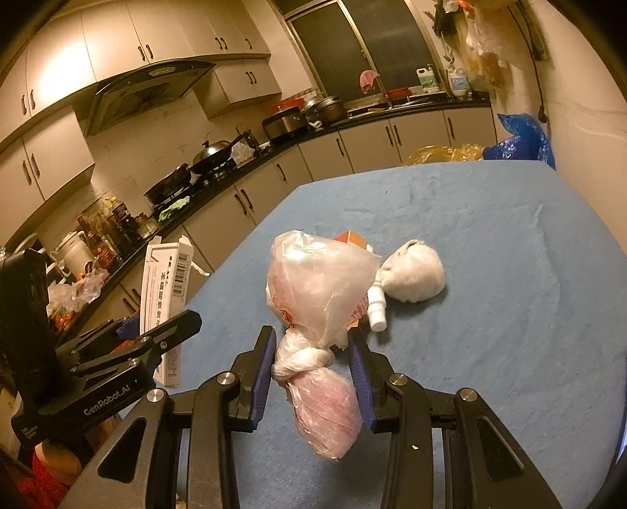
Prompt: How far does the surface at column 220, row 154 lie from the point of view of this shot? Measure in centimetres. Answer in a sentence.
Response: The range from the camera to the surface at column 220, row 154 is 132.9 cm.

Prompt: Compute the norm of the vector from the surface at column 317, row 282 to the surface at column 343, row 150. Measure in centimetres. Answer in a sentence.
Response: The straight-line distance between the surface at column 317, row 282 and the surface at column 343, row 150 is 171.4 cm.

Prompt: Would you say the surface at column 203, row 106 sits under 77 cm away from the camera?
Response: no

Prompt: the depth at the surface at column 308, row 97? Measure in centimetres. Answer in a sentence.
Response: The range from the camera to the surface at column 308, row 97 is 181.6 cm.

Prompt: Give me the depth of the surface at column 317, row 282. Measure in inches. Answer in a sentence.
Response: The camera sees the surface at column 317, row 282 at a depth of 4.0 in.

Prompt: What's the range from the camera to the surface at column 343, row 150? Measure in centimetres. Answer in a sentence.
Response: Measured from the camera, the surface at column 343, row 150 is 156.0 cm away.

